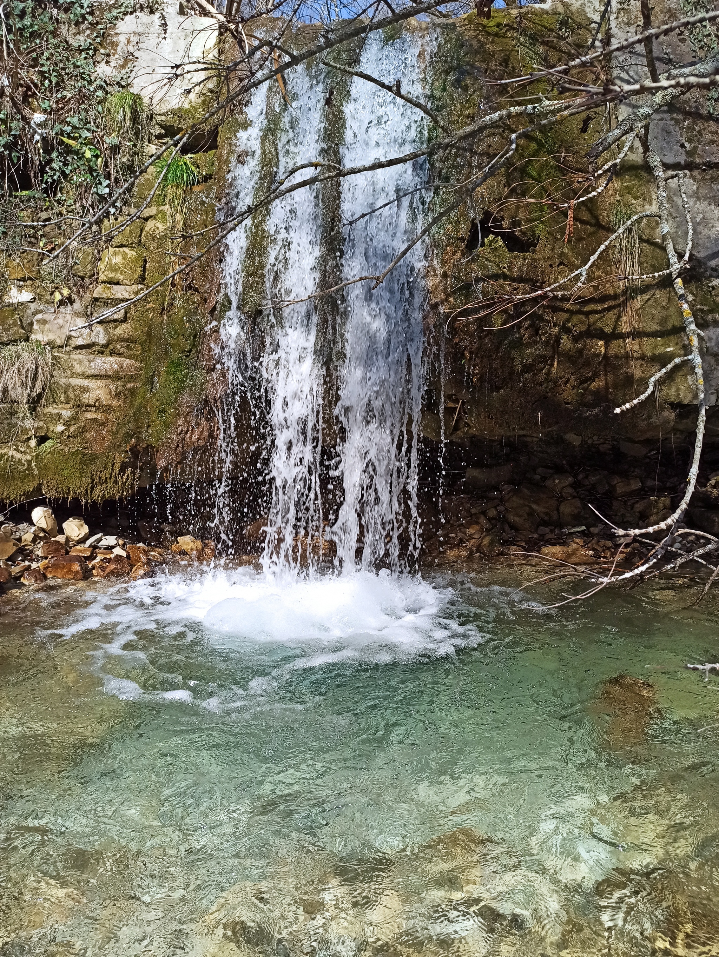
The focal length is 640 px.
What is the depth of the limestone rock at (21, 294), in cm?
542.6
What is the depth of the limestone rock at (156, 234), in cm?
536.7
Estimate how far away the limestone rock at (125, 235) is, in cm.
537.9
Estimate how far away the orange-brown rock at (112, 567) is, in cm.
512.9
